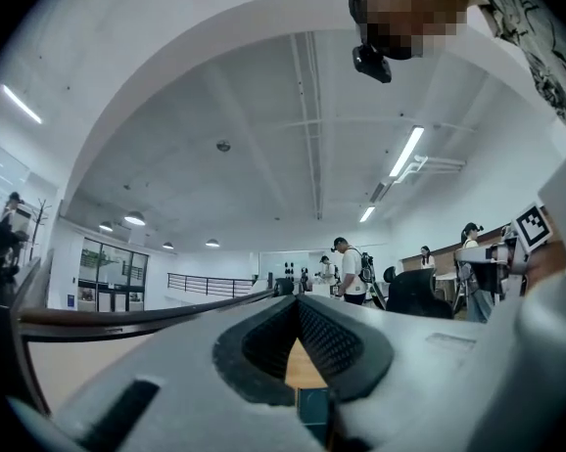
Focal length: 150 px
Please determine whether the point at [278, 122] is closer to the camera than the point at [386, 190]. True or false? True.
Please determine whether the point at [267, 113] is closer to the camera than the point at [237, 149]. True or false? True.
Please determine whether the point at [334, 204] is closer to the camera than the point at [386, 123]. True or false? False.
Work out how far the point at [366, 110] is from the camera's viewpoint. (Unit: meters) 1.74 metres, roughly.
